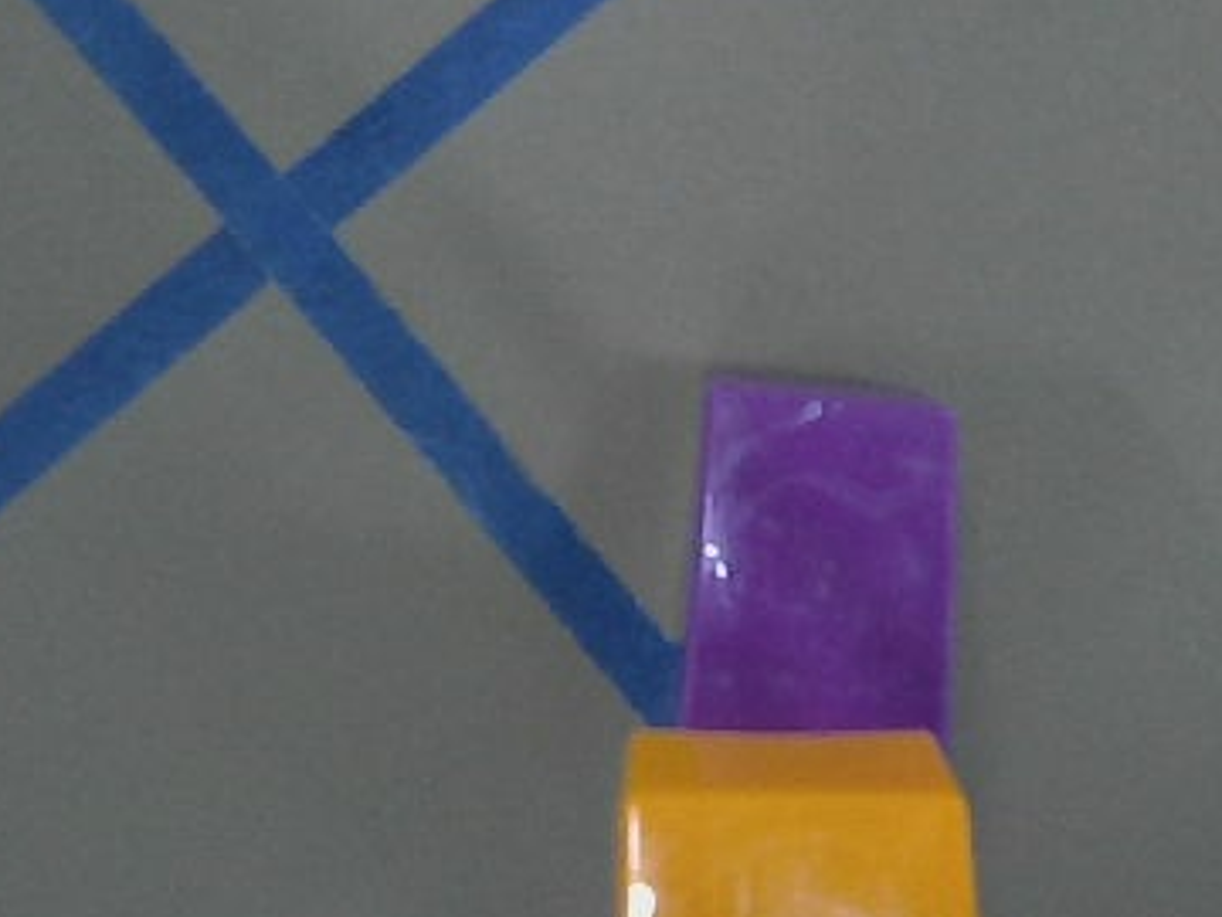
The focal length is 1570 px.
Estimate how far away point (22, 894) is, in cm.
21.4
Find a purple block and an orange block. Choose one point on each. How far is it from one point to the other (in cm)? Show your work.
Purple block: pixel (823, 562), depth ≈ 18.8 cm
Orange block: pixel (795, 898), depth ≈ 13.9 cm
Gap in the image plane ≈ 2.2 cm
Depth gap = 18.8 - 13.9 = 4.9 cm
Distance = sqrt(gap in the image plane^2 + depth gap^2) = sqrt(2.2^2 + 4.9^2) = 5.4 cm
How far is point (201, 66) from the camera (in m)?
0.210
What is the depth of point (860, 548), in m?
0.188
